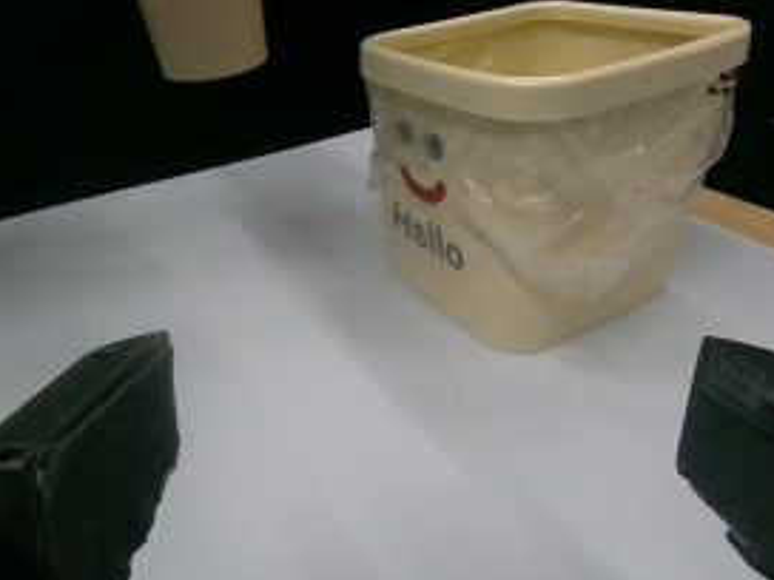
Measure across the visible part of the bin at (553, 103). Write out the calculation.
Physical size ≈ 18.1 cm
Opposite edges: (374, 176), (704, 176)
Size in pixels = 704 - 374 = 330 px
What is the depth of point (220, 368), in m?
0.355
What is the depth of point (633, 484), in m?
0.269
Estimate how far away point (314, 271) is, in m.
0.437
